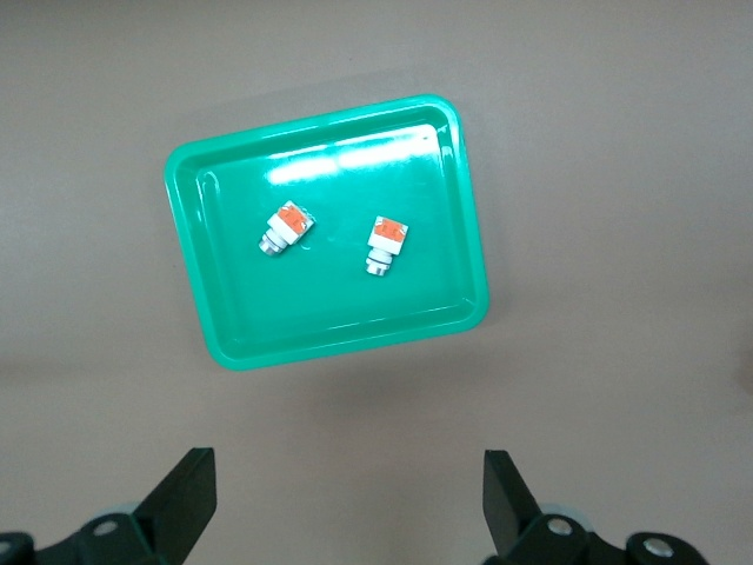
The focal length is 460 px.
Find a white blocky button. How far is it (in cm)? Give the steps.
Position in the image: (291, 223)
Edges: (262, 251), (303, 210)
Size in the image = √((303 - 262)² + (251 - 210)²) = 58 px
True size ≈ 6.5 cm
Distance = focal length · true size / size in the image = 460 · 6.5 / 58 = 51.6 cm
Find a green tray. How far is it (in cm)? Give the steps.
Position in the image: (357, 165)
Edges: (186, 262), (473, 207)
Size in the image = √((473 - 186)² + (262 - 207)²) = 292 px
True size ≈ 32.6 cm
Distance = focal length · true size / size in the image = 460 · 32.6 / 292 = 51.4 cm
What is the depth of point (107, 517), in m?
0.106
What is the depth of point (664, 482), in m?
0.572
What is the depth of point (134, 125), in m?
0.521
